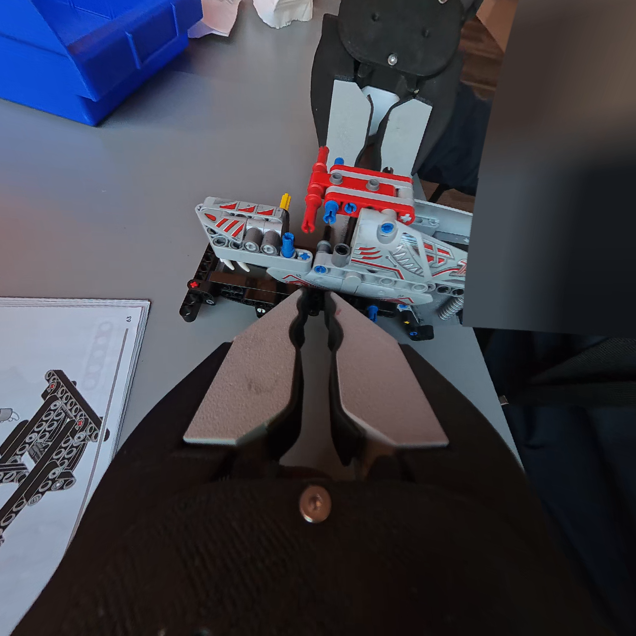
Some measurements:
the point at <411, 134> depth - 17 centimetres.
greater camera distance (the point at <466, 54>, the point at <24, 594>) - The point at <466, 54>.
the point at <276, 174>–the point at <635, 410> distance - 31 centimetres.
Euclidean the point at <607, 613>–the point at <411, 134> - 33 centimetres.
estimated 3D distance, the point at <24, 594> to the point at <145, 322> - 12 centimetres.
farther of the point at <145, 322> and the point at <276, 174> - The point at <276, 174>.
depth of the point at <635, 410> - 17 centimetres.
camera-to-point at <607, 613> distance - 17 centimetres.
